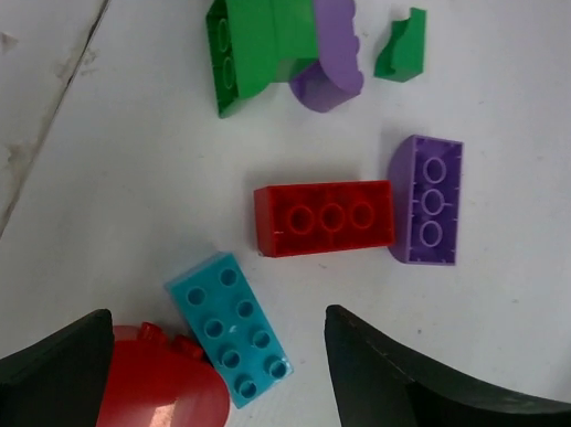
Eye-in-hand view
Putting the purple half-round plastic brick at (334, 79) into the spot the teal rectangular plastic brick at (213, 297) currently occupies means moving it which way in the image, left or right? Left.
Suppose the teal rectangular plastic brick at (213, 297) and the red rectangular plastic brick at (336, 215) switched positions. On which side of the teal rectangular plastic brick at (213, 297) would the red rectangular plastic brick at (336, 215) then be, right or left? Left.
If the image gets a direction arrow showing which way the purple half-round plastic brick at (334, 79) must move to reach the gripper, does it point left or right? Left.
